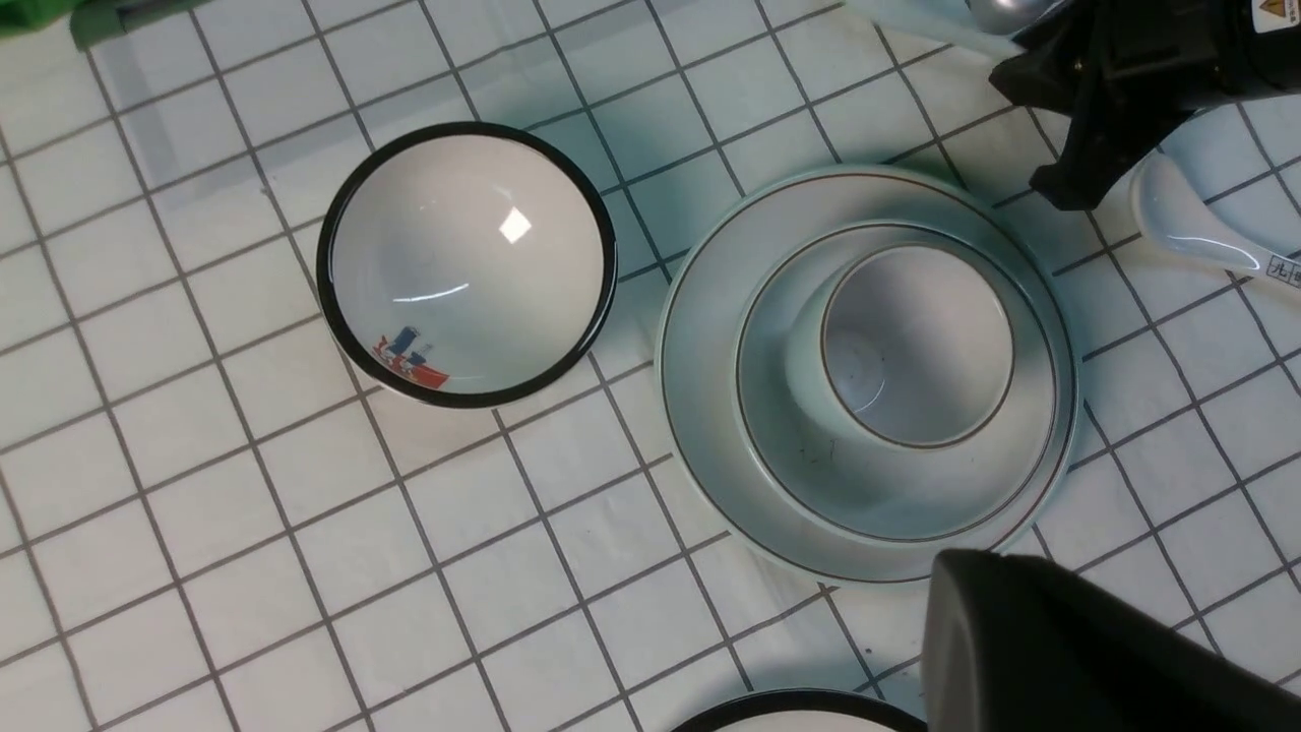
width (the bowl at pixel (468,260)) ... 111 mm
